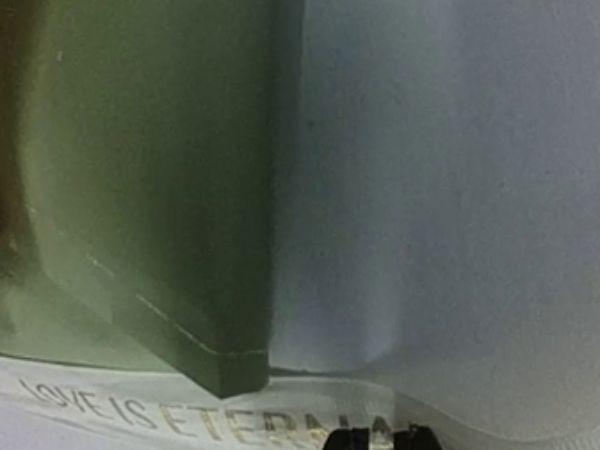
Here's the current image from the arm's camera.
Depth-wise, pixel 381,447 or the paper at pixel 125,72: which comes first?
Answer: paper at pixel 125,72
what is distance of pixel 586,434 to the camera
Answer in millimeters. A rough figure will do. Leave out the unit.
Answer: 83
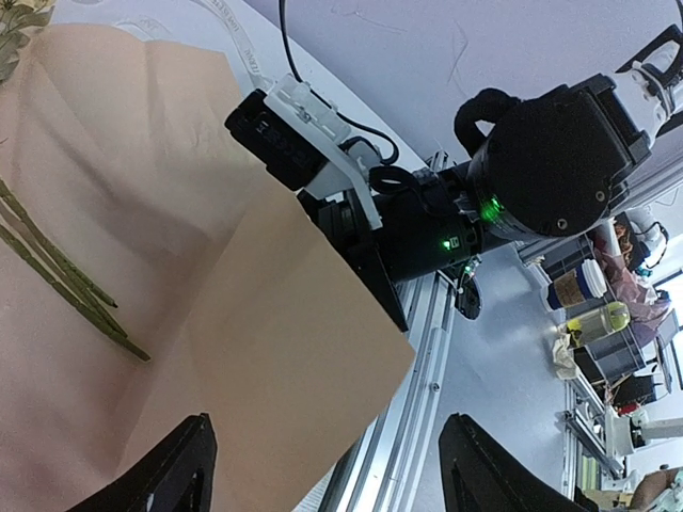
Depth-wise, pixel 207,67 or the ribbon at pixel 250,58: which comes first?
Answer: pixel 207,67
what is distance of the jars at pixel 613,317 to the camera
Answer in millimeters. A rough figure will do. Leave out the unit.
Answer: 618
